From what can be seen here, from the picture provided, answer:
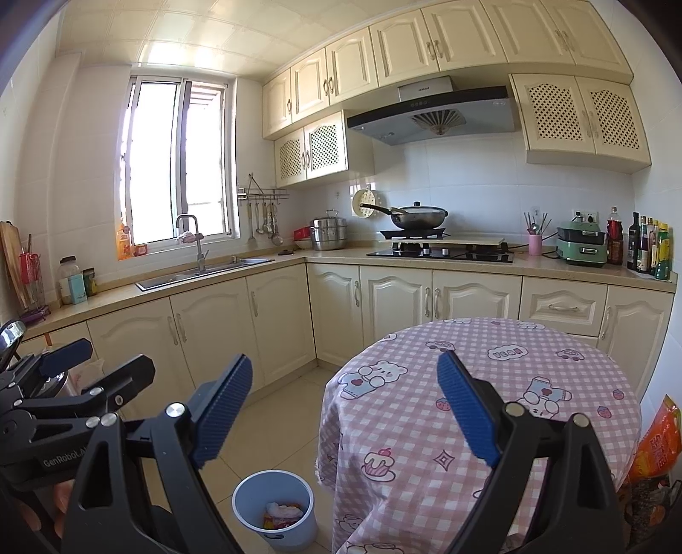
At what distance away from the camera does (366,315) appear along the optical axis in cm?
140.7

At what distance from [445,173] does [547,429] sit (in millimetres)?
1703

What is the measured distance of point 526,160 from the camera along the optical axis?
1081 mm

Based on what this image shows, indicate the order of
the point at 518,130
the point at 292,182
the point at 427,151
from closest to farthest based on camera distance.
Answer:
the point at 518,130 < the point at 427,151 < the point at 292,182

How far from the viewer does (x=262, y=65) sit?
4.808 ft

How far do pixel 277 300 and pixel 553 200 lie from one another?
170.2cm

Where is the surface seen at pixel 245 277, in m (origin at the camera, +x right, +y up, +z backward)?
(-0.501, 0.044, -1.278)

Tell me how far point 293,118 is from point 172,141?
912mm

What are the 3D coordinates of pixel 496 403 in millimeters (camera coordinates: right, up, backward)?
(57, -44, -79)

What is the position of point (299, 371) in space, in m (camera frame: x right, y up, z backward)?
(-0.287, -0.562, -1.650)

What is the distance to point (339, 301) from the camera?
1.505m

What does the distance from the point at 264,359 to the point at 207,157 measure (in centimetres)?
156.3

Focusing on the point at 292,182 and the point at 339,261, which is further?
the point at 292,182

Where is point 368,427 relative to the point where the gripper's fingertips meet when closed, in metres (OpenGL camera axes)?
(0.032, -0.152, -0.183)

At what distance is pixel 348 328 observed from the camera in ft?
4.958

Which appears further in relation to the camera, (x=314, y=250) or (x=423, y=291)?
(x=314, y=250)

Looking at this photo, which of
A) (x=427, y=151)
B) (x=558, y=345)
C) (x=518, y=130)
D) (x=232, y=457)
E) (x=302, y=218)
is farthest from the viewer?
(x=302, y=218)

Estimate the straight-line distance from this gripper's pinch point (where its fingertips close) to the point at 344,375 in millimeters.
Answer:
342

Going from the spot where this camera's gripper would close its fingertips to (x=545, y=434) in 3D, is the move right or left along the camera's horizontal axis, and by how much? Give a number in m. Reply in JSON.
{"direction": "right", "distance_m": 0.068}

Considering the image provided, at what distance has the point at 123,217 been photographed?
3.906 feet

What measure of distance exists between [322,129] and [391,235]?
94.3 centimetres

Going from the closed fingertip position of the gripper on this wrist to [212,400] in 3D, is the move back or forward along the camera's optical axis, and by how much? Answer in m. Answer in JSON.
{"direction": "back", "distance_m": 0.045}

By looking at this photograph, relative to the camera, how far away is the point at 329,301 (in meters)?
1.559

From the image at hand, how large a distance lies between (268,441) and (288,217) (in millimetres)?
1710

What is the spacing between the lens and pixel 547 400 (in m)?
0.282

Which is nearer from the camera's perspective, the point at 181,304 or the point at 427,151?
the point at 181,304

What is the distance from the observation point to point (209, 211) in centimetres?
178.1
